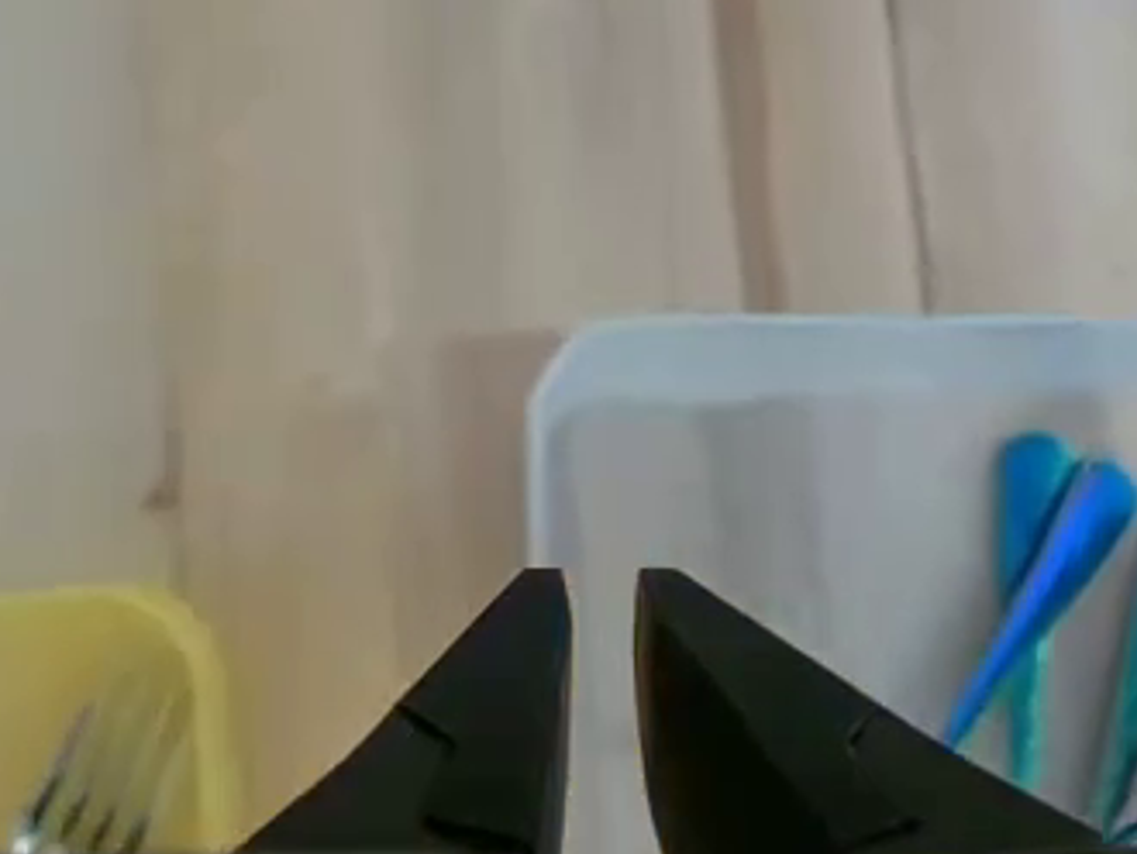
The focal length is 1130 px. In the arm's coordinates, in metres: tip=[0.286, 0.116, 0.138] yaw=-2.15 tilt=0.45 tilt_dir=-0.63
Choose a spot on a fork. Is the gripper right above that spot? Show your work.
Fork: pixel (91, 810)
Where the gripper would land: (551, 576)
Error right in the image ≈ -0.097 m
Error up in the image ≈ -0.049 m
Image right, in the arm's axes = (cos(yaw), sin(yaw)) = (cos(-2.15), sin(-2.15)) = (-0.547, -0.837)
Image up, in the arm's axes = (-sin(yaw), cos(yaw)) = (0.837, -0.547)
Move = error right · image right + error up · image up = -0.097 · (-0.547, -0.837) + (-0.049) · (0.837, -0.547) = (0.012, 0.108) m
Goal = tip + move = (0.286, 0.116) + (0.012, 0.108) = (0.298, 0.224) m
Distance to move = √(0.012² + 0.108²) = 0.109 m
Lined up (within 0.02 m)? 0.109 ≥ 0.02, so no
